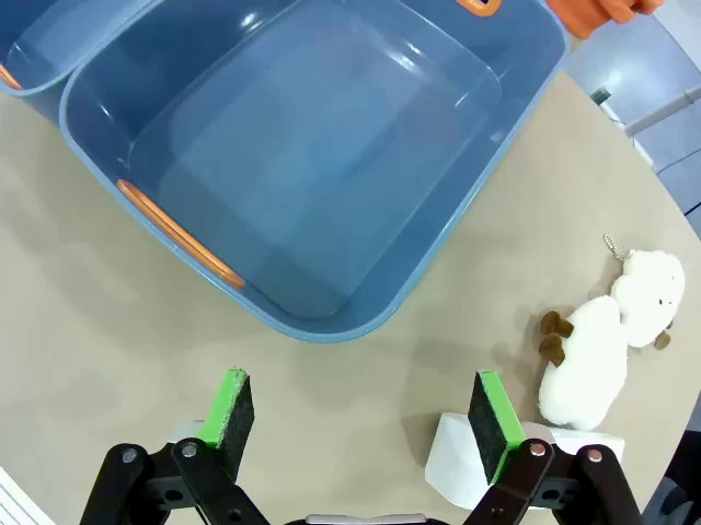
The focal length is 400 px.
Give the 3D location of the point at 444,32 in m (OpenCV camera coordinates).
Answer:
(0.077, -0.198, 0.284)

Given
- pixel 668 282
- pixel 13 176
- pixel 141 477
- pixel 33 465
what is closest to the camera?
pixel 141 477

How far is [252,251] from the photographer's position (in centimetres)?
23.8

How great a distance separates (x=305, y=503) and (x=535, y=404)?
0.18 m

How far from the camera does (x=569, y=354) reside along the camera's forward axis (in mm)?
247

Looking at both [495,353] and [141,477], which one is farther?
[495,353]

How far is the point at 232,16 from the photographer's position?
232 millimetres

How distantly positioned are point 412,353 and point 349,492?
0.10 m

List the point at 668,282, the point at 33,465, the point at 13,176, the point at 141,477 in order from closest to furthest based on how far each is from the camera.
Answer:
1. the point at 141,477
2. the point at 33,465
3. the point at 13,176
4. the point at 668,282

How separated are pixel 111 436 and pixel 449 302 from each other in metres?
0.25

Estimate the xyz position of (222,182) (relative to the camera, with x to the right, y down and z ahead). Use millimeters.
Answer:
(-82, -56, 240)

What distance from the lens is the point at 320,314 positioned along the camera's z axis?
0.785ft

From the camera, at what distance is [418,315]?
262mm

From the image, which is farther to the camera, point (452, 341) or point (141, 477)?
point (452, 341)

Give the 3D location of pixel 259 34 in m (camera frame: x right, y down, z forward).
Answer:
(-0.069, -0.178, 0.258)

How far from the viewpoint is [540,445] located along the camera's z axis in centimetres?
9.2

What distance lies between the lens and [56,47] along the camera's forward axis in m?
0.23

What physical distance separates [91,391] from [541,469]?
10.32 inches

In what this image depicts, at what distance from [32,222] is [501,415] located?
0.31m

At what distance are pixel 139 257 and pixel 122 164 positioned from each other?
0.06 metres

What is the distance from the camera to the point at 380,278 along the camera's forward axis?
0.685ft

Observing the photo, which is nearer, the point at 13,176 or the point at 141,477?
the point at 141,477

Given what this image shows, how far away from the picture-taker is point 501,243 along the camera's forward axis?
0.916 feet
